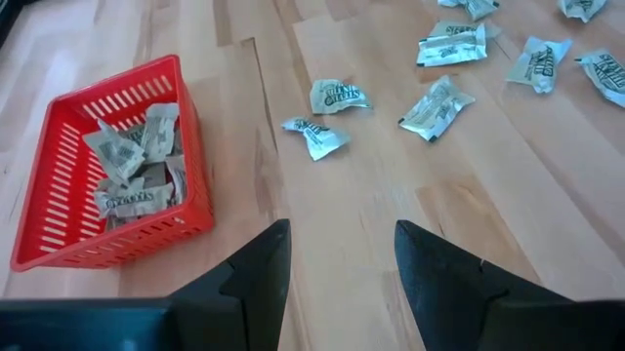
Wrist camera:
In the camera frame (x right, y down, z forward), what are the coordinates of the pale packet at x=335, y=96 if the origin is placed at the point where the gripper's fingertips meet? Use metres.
(0.007, -0.088, 0.155)
